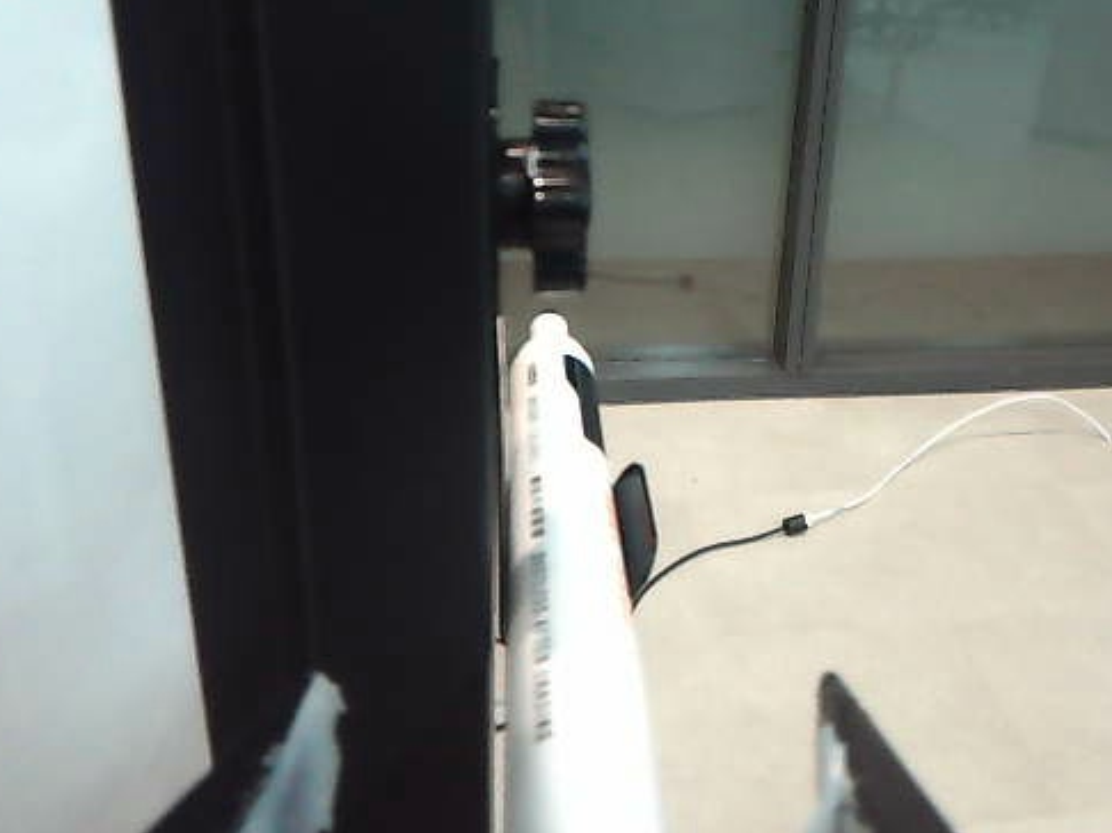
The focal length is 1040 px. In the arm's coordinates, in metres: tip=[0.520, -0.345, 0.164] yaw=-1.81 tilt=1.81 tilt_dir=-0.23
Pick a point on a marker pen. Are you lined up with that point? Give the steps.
Marker pen: pixel (564, 609)
Spot straight below the gripper: (574, 771)
Error right in the picture ~ -0.004 m
Error up in the picture ~ 0.023 m
Picture right, in the arm's axes = (cos(yaw), sin(yaw)) = (cos(-1.81), sin(-1.81)) = (-0.237, -0.972)
Picture up, in the arm's axes = (-sin(yaw), cos(yaw)) = (0.972, -0.237)
Move = error right * picture right + error up * picture up = -0.004 * (-0.237, -0.972) + 0.023 * (0.972, -0.237) = (0.023, -0.002) m
New position = tip + move = (0.520, -0.345) + (0.023, -0.002) = (0.543, -0.347) m
Length of the move = sqrt(0.023**2 + (-0.002)**2) = 0.023 m
Lined up (within 0.02 m)? 0.023 >= 0.02, so no
